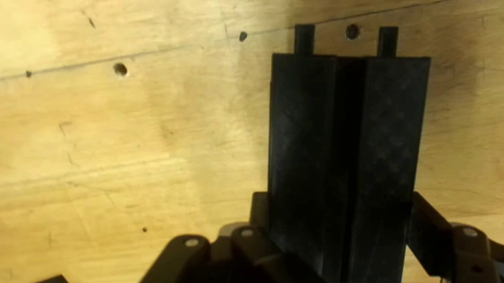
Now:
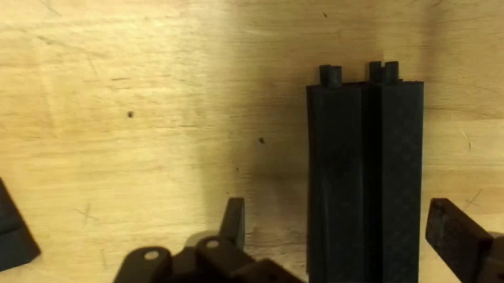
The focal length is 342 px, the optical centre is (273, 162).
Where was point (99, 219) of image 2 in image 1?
out of view
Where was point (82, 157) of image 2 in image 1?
[116, 260]
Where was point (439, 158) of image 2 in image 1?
hidden
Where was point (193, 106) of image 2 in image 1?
[192, 221]
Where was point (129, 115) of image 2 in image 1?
[144, 230]
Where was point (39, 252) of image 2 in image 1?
out of view
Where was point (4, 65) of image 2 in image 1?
[47, 201]
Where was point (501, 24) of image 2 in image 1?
[476, 132]
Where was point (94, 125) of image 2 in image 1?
[119, 238]
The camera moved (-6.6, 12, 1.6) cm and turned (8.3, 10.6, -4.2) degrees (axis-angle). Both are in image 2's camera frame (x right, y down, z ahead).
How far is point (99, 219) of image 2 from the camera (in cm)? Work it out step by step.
In image 1: out of view, so can't triangulate
Depth by eye ≈ 25.6 cm
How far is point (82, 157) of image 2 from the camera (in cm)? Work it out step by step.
In image 1: (116, 260)
Lens distortion: small
Without the rotation = (116, 260) rotated by (-8.3, -10.6, 4.2) degrees = (9, 315)
Disparity in y = 315 - 157 = 158 px
Pixels from centre = 315 - 162 = 153 px
Depth = (focal length · move down - pixels from centre · move ahead) / disparity = (342 · 12 - 153 · 1.6) / 158 = (4104 - 244.8) / 158 = 3859.2 / 158 = 24.4 cm
